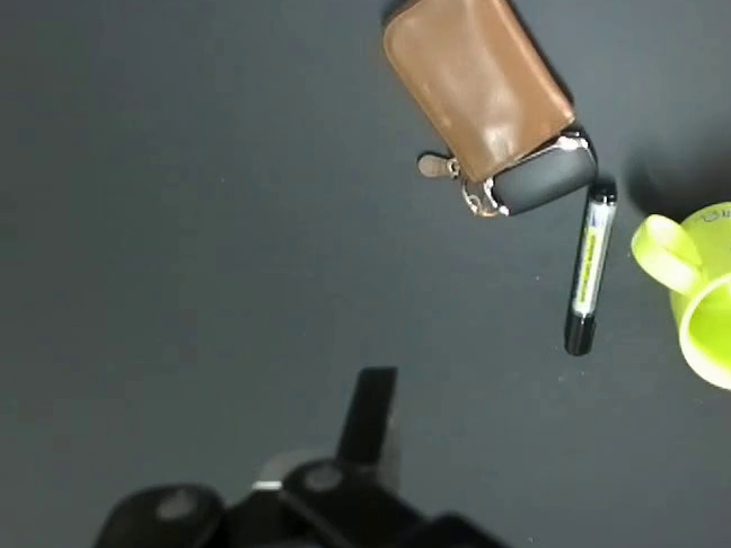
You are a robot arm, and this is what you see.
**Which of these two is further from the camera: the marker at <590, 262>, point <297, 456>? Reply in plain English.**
Point <297, 456> is the farther one.

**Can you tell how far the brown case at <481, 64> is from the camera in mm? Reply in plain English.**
I'd say 490 millimeters.

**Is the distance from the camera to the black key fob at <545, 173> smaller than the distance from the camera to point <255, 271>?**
yes

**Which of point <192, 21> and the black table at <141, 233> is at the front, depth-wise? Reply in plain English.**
Point <192, 21>, I think.

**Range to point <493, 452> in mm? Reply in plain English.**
Roughly 662 millimeters from the viewpoint.

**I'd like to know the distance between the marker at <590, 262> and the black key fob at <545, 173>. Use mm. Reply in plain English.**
Approximately 71 millimeters.

